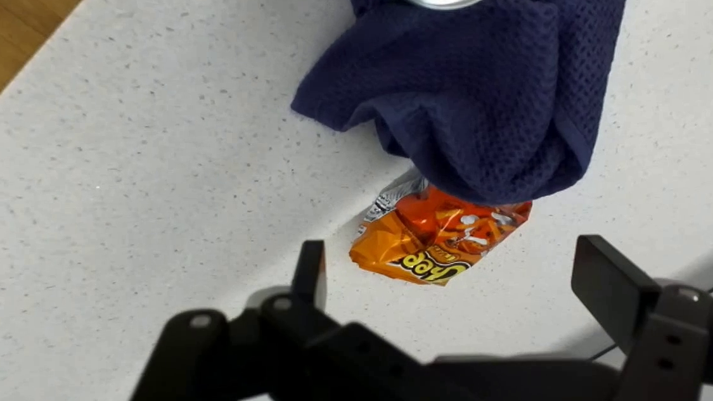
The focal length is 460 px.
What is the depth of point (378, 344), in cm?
9.3
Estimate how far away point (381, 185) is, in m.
0.319
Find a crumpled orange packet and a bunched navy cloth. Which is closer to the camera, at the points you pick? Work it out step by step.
Crumpled orange packet: pixel (438, 237), depth ≈ 29.6 cm
Bunched navy cloth: pixel (479, 89), depth ≈ 22.4 cm
Depths: 22.4 < 29.6
Closer to the camera: bunched navy cloth
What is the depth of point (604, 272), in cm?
14.0
